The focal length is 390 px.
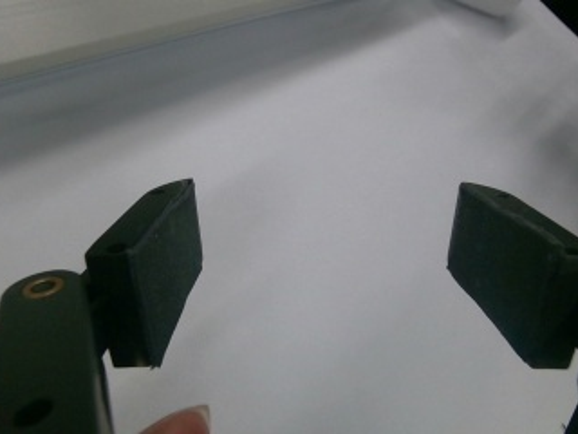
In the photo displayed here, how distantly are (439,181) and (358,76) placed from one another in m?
0.096

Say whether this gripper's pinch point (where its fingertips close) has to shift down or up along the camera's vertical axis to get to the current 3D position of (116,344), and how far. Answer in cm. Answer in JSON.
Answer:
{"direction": "down", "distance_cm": 3.0}

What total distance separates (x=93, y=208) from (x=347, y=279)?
129 mm

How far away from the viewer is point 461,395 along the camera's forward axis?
20.2 cm

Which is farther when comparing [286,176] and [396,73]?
[396,73]

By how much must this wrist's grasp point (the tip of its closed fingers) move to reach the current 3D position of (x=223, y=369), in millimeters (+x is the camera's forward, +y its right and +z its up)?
(61, -36, -70)

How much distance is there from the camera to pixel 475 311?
0.754ft

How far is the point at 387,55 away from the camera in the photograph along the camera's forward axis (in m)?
0.308

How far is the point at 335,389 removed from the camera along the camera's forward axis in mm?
181

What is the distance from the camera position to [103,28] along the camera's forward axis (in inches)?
8.22

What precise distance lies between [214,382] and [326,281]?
0.074 metres

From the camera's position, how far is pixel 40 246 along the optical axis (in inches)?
6.52

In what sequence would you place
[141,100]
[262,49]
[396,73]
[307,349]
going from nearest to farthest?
[307,349]
[141,100]
[262,49]
[396,73]

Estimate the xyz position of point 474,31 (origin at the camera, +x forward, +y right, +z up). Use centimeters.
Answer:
(37.2, 17.9, 17.9)

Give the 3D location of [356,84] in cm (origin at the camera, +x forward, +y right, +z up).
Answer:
(28.1, 4.9, 9.6)

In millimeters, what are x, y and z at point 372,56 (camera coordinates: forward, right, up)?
(300, 65, 124)

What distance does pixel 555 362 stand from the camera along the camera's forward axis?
79mm

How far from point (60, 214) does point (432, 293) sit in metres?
0.196

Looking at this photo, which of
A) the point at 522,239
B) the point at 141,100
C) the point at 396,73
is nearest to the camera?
the point at 522,239

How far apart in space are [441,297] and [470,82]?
0.681 feet

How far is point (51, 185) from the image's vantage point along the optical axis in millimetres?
178

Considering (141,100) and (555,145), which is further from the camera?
(555,145)

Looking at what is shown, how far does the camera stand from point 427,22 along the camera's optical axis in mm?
349

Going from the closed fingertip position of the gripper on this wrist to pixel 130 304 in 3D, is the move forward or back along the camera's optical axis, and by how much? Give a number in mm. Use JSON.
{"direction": "back", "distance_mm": 32}

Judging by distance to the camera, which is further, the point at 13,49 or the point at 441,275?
the point at 441,275

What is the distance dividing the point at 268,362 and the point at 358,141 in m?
0.151

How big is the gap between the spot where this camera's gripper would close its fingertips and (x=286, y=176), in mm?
119
